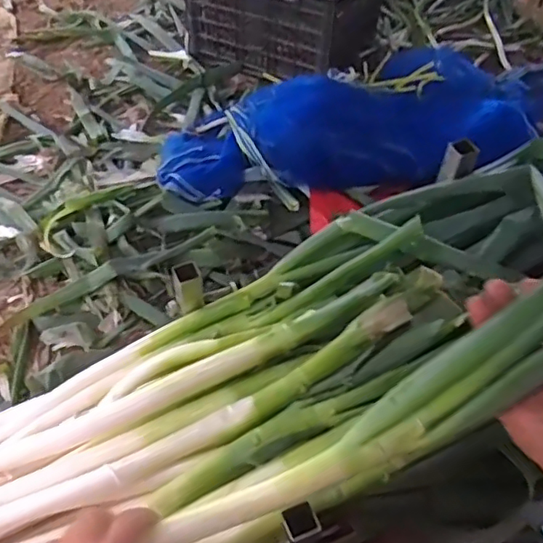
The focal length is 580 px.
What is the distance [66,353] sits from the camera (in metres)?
0.996

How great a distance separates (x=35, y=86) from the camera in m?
1.577

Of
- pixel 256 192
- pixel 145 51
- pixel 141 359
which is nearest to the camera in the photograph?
pixel 141 359

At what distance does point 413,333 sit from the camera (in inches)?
20.84

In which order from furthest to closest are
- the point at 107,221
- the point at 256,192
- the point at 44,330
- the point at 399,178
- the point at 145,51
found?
the point at 145,51
the point at 399,178
the point at 256,192
the point at 107,221
the point at 44,330

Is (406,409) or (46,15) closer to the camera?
(406,409)

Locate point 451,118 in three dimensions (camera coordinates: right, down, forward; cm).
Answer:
(44.3, -37.4, 148.1)

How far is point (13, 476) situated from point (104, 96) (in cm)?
122.1

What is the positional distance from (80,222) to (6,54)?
32.51 inches

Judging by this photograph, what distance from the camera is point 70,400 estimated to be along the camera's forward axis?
0.605 meters

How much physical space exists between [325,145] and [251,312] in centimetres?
81.2

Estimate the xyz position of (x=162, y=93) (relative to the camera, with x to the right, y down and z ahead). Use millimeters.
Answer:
(-295, -476, 1561)

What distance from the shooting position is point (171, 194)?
122.1cm

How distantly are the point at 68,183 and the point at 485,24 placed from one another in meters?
1.386

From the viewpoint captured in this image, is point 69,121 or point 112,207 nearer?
point 112,207

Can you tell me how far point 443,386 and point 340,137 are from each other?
1.025 meters

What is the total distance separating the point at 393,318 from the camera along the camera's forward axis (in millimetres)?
542

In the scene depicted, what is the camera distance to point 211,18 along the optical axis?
1623 mm

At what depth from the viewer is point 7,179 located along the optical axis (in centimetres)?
131.5

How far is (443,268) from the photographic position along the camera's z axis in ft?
2.011

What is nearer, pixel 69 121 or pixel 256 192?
pixel 256 192

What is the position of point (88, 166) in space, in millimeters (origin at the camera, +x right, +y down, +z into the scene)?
(-431, -246, 1344)

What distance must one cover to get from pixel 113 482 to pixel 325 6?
1257 millimetres
